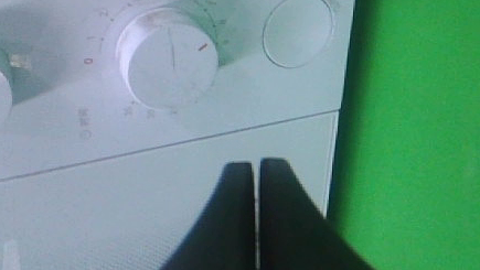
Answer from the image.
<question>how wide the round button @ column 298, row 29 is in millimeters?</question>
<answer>~36 millimeters</answer>
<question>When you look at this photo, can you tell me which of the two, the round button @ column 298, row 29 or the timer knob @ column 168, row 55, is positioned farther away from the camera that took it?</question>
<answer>The round button</answer>
